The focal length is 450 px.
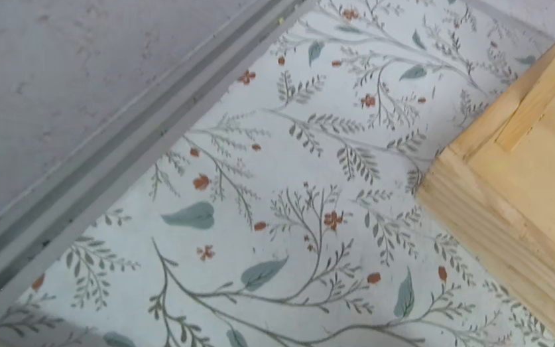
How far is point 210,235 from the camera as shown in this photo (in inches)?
12.29

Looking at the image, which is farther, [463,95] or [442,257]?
[463,95]

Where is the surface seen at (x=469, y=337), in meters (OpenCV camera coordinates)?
(0.124, 0.099, 0.279)

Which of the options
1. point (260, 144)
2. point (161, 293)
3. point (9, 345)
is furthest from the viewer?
point (260, 144)

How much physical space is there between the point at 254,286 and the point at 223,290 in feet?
0.062

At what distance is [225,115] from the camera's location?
359 mm

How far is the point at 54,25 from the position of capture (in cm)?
32.5

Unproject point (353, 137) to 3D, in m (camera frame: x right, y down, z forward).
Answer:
(0.062, -0.028, 0.352)

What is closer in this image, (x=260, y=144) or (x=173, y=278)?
(x=173, y=278)

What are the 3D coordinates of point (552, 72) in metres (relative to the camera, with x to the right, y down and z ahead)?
(0.185, -0.063, 0.265)

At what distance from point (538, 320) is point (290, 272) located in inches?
6.72

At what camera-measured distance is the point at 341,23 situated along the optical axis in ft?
1.367

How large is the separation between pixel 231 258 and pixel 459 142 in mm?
168

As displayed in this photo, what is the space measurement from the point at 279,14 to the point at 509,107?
0.791 feet

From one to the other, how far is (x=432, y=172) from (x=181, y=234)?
0.169 metres

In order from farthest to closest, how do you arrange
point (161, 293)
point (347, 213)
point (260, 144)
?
point (260, 144) > point (347, 213) > point (161, 293)

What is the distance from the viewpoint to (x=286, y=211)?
0.320m

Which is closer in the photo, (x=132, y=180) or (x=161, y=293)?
(x=161, y=293)

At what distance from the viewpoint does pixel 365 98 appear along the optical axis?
0.372 m

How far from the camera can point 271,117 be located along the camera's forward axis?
35.9 cm

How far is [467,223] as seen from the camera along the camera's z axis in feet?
0.955

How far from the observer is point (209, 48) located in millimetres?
429

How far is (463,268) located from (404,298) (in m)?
0.050
